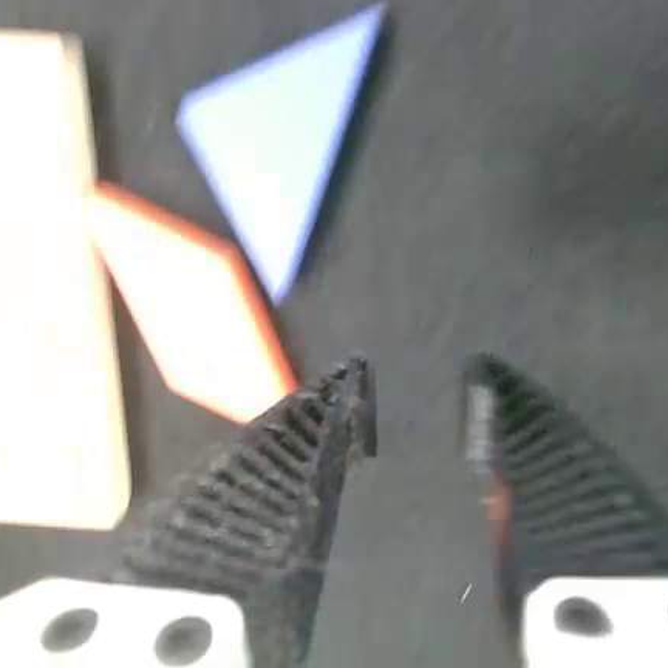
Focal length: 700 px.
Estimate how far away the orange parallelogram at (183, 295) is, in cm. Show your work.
True size ≈ 3.1 cm
Endpoints: (133, 322), (246, 264)
Size in the image = √((246 − 133)² + (322 − 264)²) = 127 px
Depth = focal length × true size / size in the image = 700 × 3.1 / 127 = 17.1 cm
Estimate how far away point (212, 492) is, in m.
0.09
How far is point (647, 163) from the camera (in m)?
0.15
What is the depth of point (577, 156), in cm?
15.1
